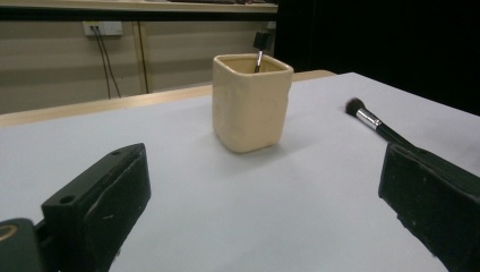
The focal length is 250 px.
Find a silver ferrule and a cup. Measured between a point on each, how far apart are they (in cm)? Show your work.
Silver ferrule: pixel (366, 116), depth ≈ 42.1 cm
Cup: pixel (250, 93), depth ≈ 27.2 cm
Offset across the image ≈ 20.5 cm
Depth offset = 42.1 - 27.2 = 14.9 cm
Distance = sqrt(offset across the image^2 + depth offset^2) = sqrt(20.5^2 + 14.9^2) = 25.3 cm
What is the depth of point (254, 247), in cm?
21.1
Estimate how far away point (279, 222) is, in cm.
23.5
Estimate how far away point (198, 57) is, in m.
1.61
